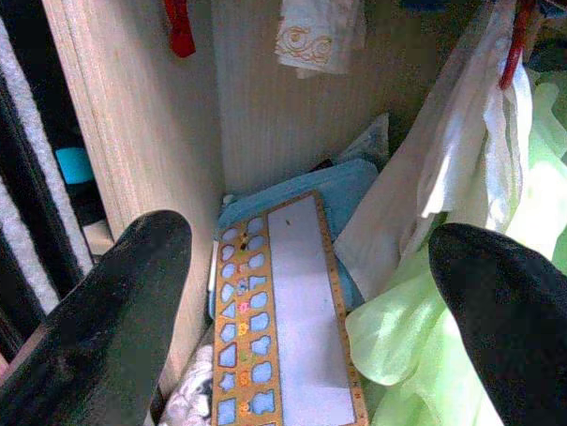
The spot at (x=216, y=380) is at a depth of 523 mm.
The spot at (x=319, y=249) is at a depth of 569 mm.
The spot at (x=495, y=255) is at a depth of 77 mm.
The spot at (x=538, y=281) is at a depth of 67 mm.
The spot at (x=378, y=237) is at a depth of 513 mm.
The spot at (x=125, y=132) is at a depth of 342 mm.
